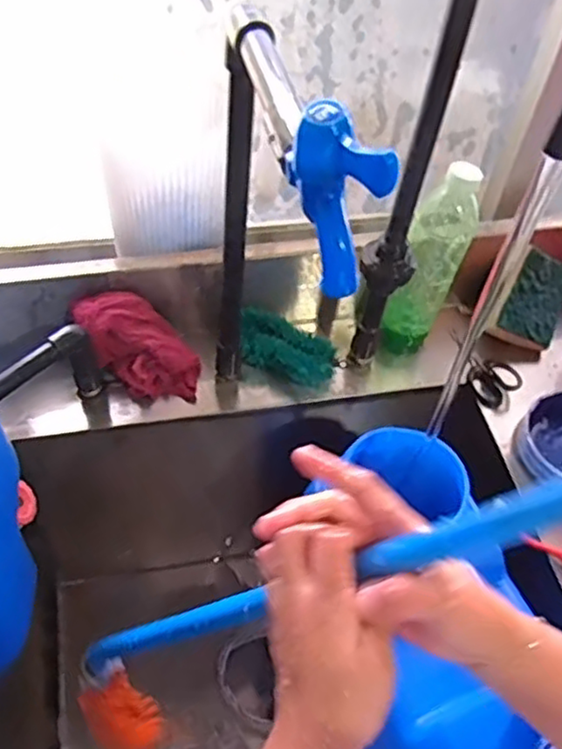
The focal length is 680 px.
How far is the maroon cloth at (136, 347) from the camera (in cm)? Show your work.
Endpoints: (87, 296), (191, 403)
Physical size ≈ 15.6 cm
Apparent size = √((191 - 87)² + (403 - 296)²) = 149 px
Distance from the camera = focal length × physical size / apparent size = 680 × 15.6 / 149 = 71.2 cm
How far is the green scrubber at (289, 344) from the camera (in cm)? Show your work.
Endpoints: (240, 329), (334, 373)
Physical size ≈ 11.1 cm
Apparent size = √((334 - 240)² + (373 - 329)²) = 104 px
Distance from the camera = focal length × physical size / apparent size = 680 × 11.1 / 104 = 72.6 cm
